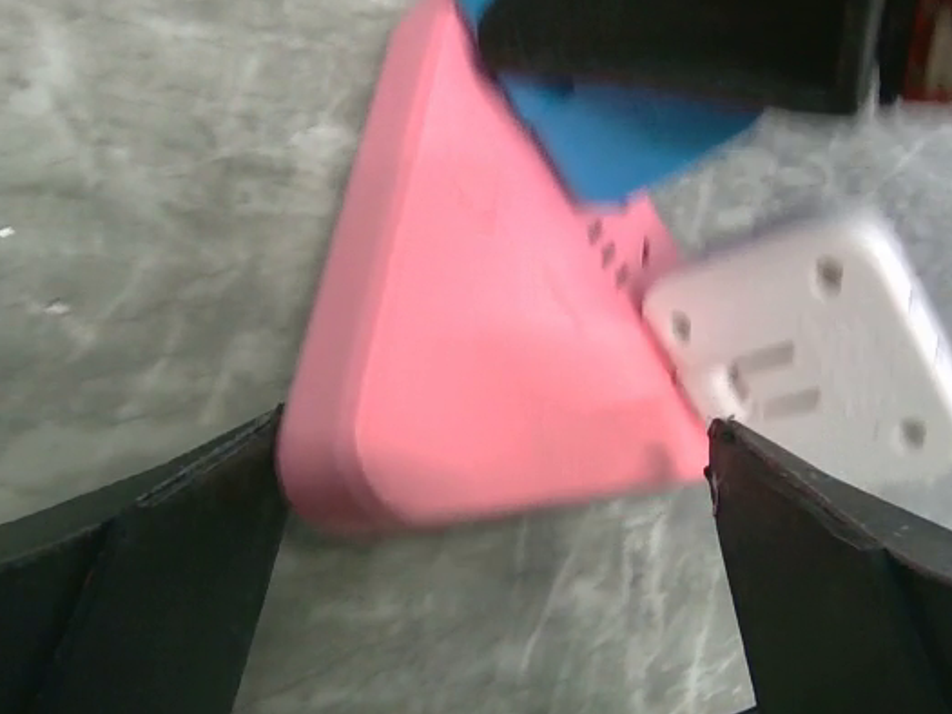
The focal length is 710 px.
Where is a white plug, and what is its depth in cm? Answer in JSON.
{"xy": [804, 332], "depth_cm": 14.2}
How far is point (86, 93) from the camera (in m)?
0.139
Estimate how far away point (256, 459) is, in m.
0.129
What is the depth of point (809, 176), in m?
0.314
